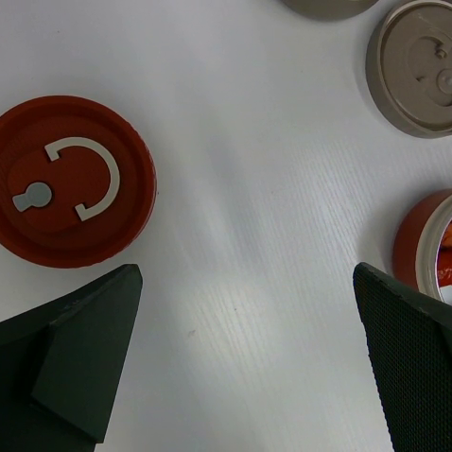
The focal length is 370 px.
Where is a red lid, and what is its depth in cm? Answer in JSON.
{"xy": [64, 180], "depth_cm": 24.5}
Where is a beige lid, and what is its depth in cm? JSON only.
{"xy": [437, 54], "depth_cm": 29.9}
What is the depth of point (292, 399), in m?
0.295
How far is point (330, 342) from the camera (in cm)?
29.9
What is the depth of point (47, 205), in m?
0.243
